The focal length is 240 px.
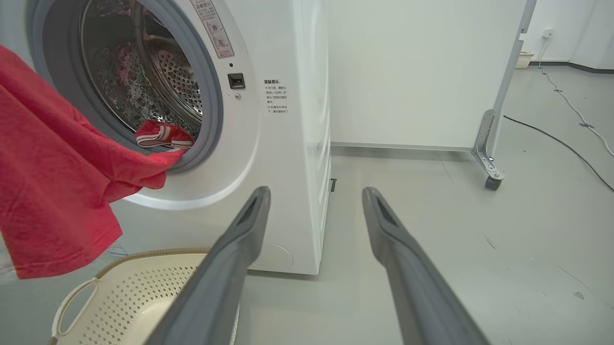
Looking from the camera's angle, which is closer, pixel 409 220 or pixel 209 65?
pixel 209 65

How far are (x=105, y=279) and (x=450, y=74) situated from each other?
3.300ft

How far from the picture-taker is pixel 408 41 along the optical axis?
0.694 m

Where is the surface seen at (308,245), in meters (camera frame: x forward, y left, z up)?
(0.461, -0.004, -0.145)

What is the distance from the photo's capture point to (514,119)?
119.0 cm

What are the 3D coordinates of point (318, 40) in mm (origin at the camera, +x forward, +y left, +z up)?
(412, -22, 229)

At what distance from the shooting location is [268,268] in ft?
1.723

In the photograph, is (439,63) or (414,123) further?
(414,123)

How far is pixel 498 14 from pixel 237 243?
88.3 cm

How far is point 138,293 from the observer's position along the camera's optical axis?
480 mm

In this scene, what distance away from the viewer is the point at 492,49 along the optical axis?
66.3 cm

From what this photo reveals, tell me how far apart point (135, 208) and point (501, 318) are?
75.6cm

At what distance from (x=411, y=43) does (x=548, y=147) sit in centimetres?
80.1

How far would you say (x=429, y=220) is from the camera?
679mm

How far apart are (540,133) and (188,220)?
4.800ft

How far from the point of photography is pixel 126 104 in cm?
51.0

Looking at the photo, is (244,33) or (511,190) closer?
(244,33)

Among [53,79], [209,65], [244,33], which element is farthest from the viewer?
[53,79]

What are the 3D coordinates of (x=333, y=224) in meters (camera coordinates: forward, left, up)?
(0.681, -0.079, -0.155)

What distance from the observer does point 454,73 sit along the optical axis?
28.36 inches

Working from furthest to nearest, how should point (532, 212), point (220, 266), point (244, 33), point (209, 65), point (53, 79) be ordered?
point (532, 212), point (53, 79), point (209, 65), point (244, 33), point (220, 266)

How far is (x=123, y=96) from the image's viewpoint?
51.4 centimetres

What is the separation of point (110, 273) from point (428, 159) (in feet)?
3.356
